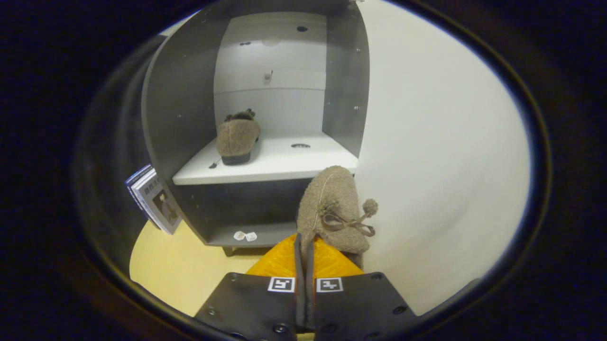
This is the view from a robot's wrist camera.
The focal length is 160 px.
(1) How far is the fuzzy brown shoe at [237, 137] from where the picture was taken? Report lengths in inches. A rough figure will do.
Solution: Around 9 inches.
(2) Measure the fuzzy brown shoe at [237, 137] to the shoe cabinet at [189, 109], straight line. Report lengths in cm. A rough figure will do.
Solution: Around 17 centimetres.
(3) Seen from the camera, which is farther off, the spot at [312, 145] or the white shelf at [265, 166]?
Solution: The spot at [312, 145].
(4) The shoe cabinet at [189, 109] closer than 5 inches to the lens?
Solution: No.
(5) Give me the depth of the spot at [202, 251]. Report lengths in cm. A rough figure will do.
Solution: Around 36 centimetres.
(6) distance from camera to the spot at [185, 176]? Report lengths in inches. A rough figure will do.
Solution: Around 8 inches.
